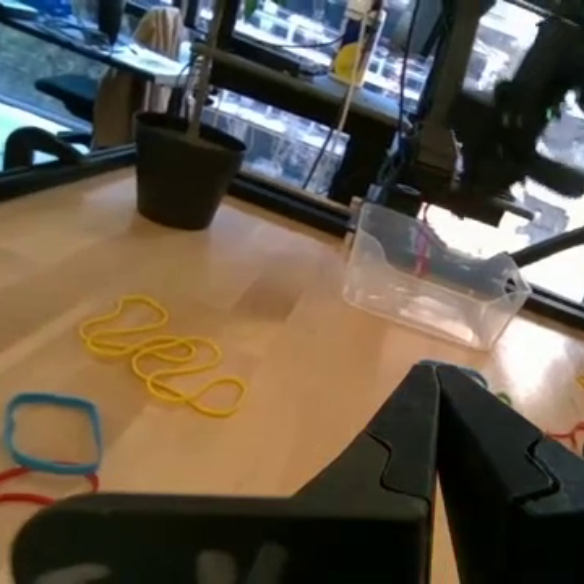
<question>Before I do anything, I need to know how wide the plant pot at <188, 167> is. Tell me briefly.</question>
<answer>Around 9.4 centimeters, I'd say.</answer>
